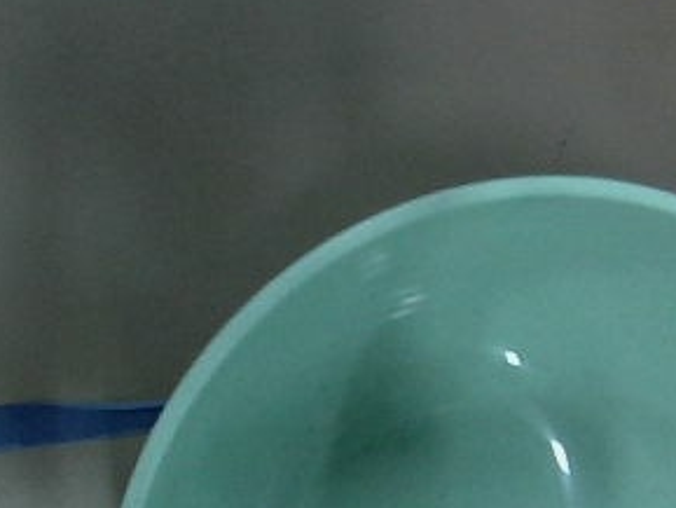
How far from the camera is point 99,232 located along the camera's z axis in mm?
230

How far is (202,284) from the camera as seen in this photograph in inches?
9.24

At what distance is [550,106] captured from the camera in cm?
25.3

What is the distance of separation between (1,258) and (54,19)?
0.051 meters

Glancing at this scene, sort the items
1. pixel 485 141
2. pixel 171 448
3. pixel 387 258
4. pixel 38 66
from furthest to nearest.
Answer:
pixel 485 141
pixel 38 66
pixel 387 258
pixel 171 448

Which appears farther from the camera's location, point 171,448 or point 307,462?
point 307,462

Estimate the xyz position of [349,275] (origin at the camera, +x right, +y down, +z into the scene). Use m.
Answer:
(0.002, 0.004, 0.188)

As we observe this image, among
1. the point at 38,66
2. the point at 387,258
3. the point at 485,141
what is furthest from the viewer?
the point at 485,141

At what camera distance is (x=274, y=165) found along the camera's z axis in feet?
0.783

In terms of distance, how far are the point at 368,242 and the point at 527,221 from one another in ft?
0.103

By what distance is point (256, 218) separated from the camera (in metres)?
0.238

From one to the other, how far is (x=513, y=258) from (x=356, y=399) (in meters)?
0.051

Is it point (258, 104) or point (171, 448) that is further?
point (258, 104)

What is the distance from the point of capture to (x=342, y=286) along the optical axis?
19.3cm

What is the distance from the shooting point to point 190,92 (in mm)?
235

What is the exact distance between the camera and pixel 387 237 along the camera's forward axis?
0.582ft

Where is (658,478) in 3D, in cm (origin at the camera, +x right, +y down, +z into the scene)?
(6.9, 4.9, 23.6)

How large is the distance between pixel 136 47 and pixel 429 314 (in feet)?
0.274

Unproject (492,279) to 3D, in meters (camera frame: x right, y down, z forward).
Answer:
(0.030, 0.005, 0.214)

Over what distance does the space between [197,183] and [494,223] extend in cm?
7.3

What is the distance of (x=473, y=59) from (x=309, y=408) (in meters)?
0.086

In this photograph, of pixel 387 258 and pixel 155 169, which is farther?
pixel 155 169

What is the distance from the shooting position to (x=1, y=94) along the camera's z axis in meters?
0.226
